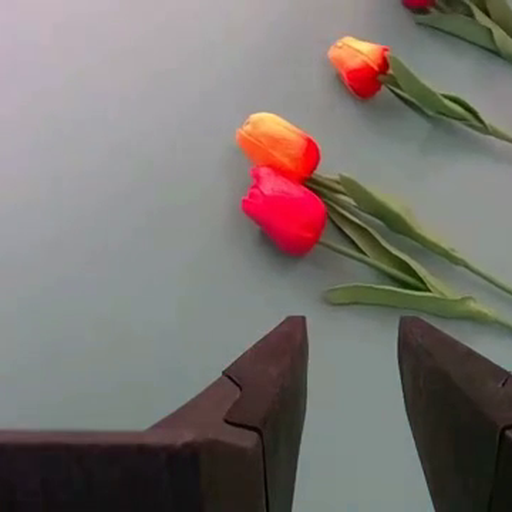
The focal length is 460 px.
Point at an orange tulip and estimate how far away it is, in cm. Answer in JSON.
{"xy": [276, 144], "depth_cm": 23.5}
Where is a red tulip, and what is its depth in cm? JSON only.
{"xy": [282, 206], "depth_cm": 22.4}
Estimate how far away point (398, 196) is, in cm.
28.9
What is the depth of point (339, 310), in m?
0.240
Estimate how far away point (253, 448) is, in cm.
5.2
